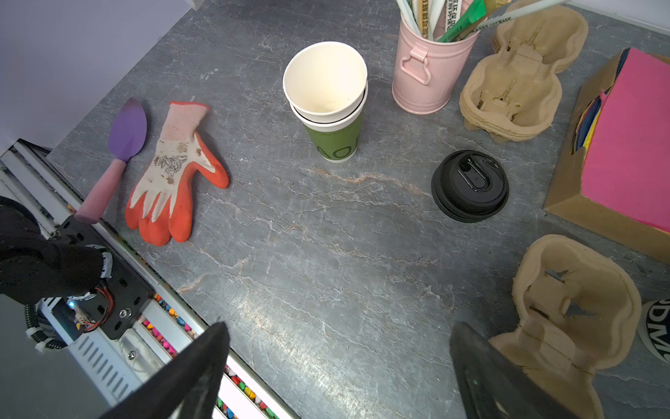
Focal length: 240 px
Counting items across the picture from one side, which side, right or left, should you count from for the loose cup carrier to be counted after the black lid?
left
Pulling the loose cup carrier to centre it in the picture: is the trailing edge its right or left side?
right
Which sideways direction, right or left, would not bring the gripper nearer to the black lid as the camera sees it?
left
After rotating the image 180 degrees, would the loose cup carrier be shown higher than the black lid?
yes
